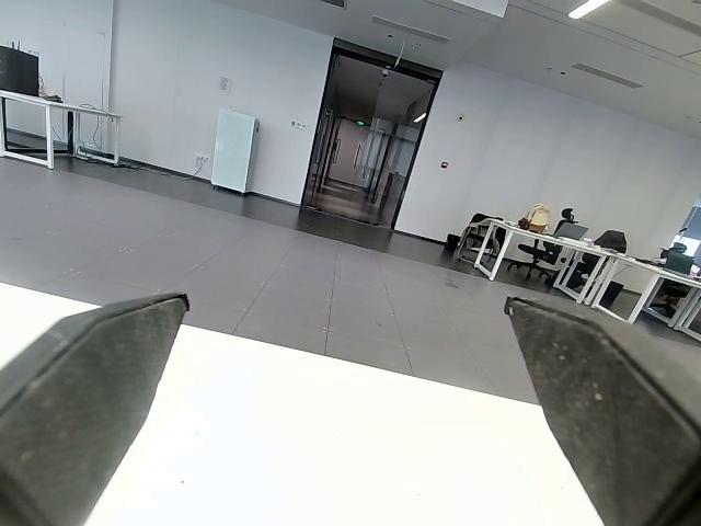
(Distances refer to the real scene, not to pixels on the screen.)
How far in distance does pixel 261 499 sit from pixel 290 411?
3.25 inches

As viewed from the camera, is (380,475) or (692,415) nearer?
(692,415)

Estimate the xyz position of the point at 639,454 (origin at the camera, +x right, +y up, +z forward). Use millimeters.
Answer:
(47, -28, 53)

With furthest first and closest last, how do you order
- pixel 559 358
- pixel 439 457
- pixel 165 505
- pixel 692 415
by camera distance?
1. pixel 439 457
2. pixel 165 505
3. pixel 559 358
4. pixel 692 415

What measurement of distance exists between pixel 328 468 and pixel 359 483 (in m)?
0.027

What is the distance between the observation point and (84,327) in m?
0.061

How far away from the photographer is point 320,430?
0.294 m

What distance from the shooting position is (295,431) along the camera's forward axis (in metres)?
0.286

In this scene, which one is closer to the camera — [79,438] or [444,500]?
[79,438]

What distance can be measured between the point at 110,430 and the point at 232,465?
0.688 ft

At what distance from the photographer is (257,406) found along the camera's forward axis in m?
0.299

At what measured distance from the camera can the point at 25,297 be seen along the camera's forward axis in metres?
0.356

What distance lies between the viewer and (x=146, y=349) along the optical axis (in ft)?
0.261

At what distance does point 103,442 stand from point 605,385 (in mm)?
94

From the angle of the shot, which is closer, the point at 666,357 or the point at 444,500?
the point at 666,357

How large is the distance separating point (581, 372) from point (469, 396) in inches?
14.11

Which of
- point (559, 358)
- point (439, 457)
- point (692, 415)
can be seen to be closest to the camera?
point (692, 415)

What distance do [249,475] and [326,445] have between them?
68 millimetres

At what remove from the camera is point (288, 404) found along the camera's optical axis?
0.310 meters

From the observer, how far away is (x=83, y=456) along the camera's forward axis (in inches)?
2.22

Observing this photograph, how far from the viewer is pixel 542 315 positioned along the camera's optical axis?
81 millimetres

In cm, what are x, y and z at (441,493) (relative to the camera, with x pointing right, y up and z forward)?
(7.6, -17.1, 27.0)

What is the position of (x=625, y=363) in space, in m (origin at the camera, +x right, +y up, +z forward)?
(0.047, -0.014, 0.057)
